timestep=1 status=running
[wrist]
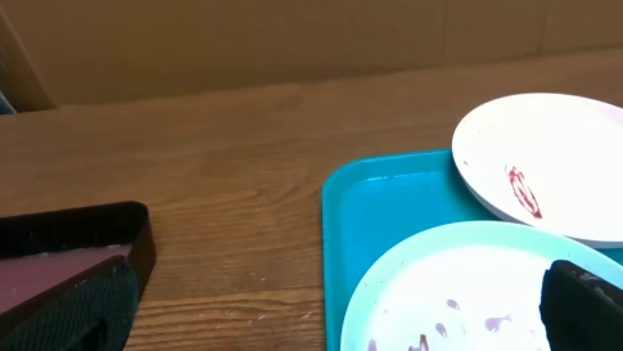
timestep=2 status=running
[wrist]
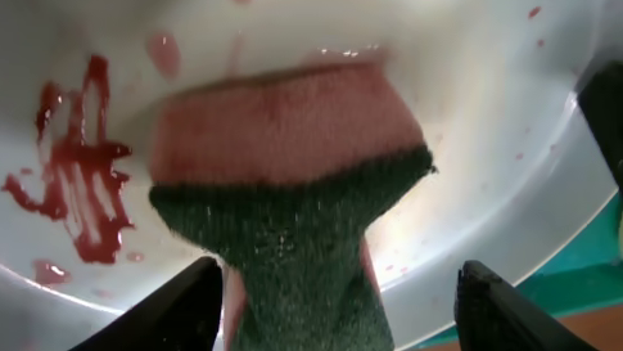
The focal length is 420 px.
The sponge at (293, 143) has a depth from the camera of 8 cm.
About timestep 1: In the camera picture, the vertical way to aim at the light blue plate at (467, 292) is down.
